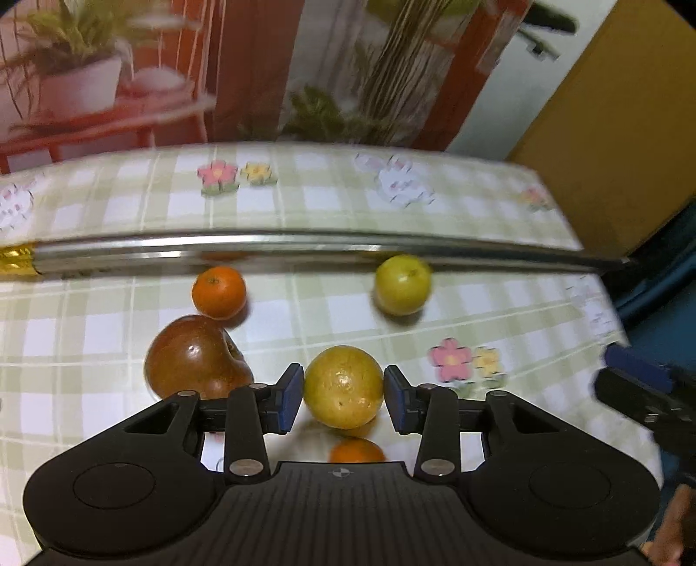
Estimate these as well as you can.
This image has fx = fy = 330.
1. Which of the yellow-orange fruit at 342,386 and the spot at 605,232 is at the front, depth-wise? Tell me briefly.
Should be the yellow-orange fruit at 342,386.
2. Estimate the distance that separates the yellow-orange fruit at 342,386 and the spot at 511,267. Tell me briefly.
I get 11.5 in.
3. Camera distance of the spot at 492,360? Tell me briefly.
That's 10.9 in.
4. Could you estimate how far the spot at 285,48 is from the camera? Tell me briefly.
That's 14.9 in.
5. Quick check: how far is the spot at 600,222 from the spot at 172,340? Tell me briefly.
approx 26.0 in
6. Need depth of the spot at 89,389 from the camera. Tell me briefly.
6.9 in from the camera.
